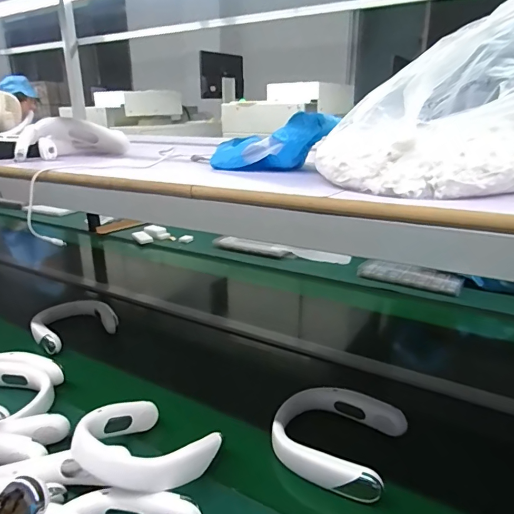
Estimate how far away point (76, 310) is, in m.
1.133
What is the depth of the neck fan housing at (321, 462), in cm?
74.9
